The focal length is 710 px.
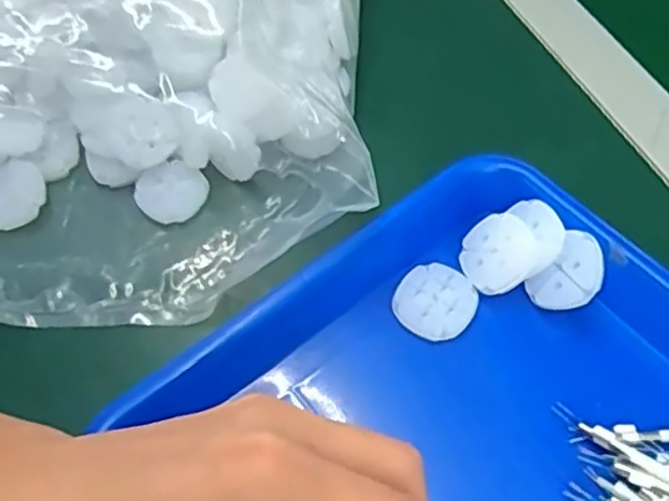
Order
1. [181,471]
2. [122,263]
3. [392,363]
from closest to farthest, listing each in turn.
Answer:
[181,471], [392,363], [122,263]

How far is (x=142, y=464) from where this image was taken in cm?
20.6

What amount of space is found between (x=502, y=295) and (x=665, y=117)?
1.157ft

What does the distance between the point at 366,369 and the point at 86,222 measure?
0.572ft

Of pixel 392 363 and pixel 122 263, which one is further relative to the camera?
pixel 122 263

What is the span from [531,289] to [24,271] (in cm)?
24.9

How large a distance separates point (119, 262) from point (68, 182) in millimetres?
69

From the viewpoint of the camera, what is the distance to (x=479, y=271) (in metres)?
0.326

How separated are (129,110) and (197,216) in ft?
0.238

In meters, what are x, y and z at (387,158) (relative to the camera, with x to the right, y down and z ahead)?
(0.031, -0.053, 0.411)

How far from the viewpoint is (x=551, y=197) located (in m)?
0.332

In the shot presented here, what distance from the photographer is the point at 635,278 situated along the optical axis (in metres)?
0.312

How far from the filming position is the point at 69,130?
1.287ft

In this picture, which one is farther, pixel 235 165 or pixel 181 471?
pixel 235 165

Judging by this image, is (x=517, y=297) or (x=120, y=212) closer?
(x=517, y=297)

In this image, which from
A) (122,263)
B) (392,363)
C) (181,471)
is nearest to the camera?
(181,471)

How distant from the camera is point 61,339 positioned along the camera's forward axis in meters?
0.346

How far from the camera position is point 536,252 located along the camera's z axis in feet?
1.045

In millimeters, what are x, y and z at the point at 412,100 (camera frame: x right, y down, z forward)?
(48, -92, 435)

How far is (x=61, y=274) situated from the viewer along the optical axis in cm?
35.9

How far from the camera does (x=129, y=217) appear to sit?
1.244 ft

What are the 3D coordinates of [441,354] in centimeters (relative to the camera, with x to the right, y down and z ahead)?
(4.7, 4.6, 31.5)

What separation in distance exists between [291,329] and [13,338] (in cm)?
13.9
